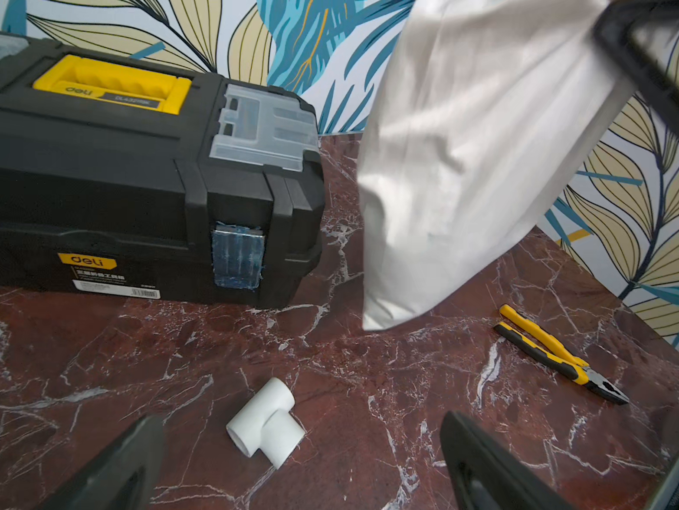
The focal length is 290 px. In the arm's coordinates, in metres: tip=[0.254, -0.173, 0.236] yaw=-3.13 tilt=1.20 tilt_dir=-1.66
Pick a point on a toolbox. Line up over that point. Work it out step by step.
Toolbox: pixel (80, 170)
Where the gripper would land: (242, 492)
Gap right in the image ≈ -0.156 m
Gap up in the image ≈ 0.167 m
Image right, in the arm's axes = (cos(yaw), sin(yaw)) = (cos(-3.13), sin(-3.13)) = (-1.000, -0.012)
Image up, in the arm's axes = (-sin(yaw), cos(yaw)) = (0.012, -1.000)
Move = gap right * image right + gap up * image up = -0.156 * (-1.000, -0.012) + 0.167 * (0.012, -1.000) = (0.158, -0.165) m
New position = tip + move = (0.254, -0.173) + (0.158, -0.165) = (0.412, -0.338) m
Length of the move = sqrt(0.158^2 + (-0.165)^2) = 0.228 m
Lined up to begin with (within 0.02 m)? 0.228 >= 0.02, so no
